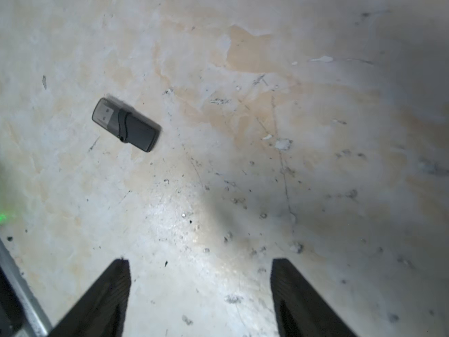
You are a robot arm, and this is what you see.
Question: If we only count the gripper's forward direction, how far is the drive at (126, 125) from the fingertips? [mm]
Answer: About 92mm

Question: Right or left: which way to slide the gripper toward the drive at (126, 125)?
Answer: Left

